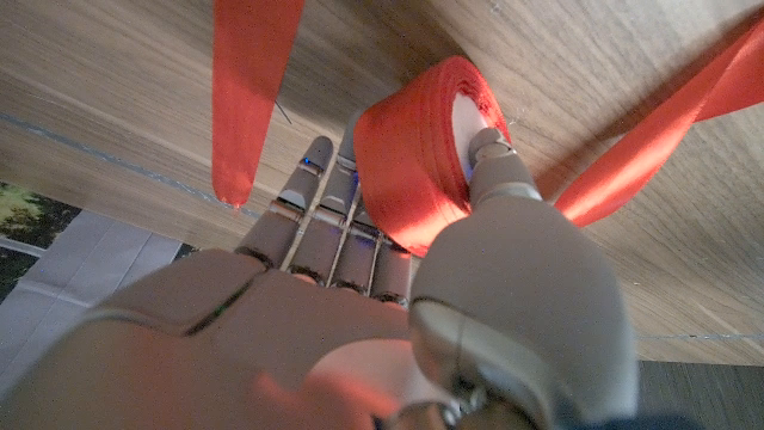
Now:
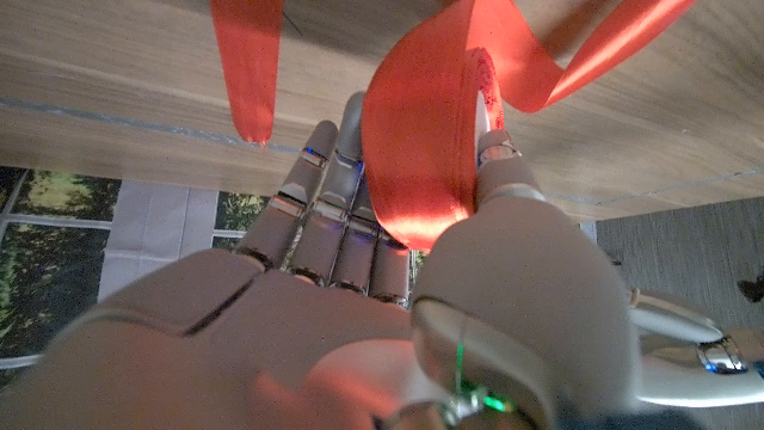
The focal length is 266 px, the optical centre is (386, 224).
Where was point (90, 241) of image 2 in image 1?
[7, 266]
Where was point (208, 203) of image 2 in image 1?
[165, 253]
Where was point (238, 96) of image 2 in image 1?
[221, 157]
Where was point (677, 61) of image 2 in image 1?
[618, 220]
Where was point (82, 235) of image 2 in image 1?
[3, 257]
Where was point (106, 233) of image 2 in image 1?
[33, 261]
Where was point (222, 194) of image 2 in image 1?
[185, 246]
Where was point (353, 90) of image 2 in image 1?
hidden
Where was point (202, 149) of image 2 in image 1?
[175, 199]
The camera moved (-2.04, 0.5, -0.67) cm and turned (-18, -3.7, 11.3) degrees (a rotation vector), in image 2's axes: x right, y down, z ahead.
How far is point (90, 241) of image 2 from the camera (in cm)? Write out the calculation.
Match in image 1: (7, 266)
Lens distortion: small
With the camera's turn undone = (7, 266) rotated by (18, 3.7, -11.3) degrees = (73, 246)
Shift in x = 73 − 90 = -17 px
Pixels from centre = 73 − 386 = -313 px
Depth = (focal length × move right − pixels from centre × move ahead) / shift = (266 × (-2.04) − (-313) × (-0.67)) / (-17) = (-542.64 − 209.71) / (-17) = -752.35 / (-17) = 44.3 cm
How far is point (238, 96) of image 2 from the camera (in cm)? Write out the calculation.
Match in image 1: (221, 157)
Lens distortion: small, but non-square pixels can throw off triangulation
Estimated depth ≈ 24.3 cm
